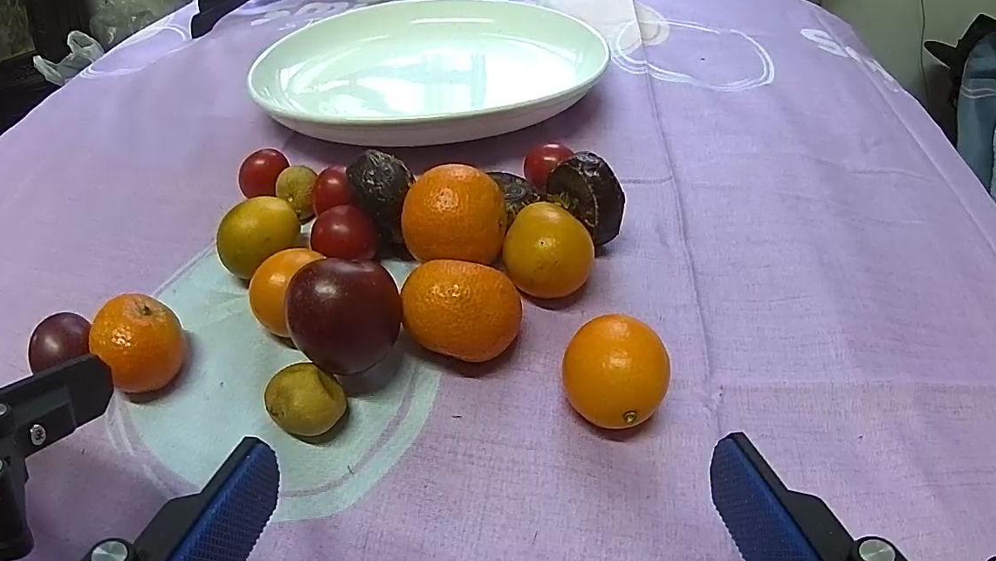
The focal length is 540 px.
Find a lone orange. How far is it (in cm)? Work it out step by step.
Pixel: (617, 371)
Edge pixels: (616, 314), (616, 430)
Size in pixels = 430 - 314 = 116 px
Actual size ~ 3.9 cm
Distance = focal length * actual size / size in pixels = 540 * 3.9 / 116 = 18.2 cm
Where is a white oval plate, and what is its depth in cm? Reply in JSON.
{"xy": [429, 70], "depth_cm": 38.5}
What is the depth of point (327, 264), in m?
0.177
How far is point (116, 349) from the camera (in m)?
0.173
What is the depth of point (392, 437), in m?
0.183
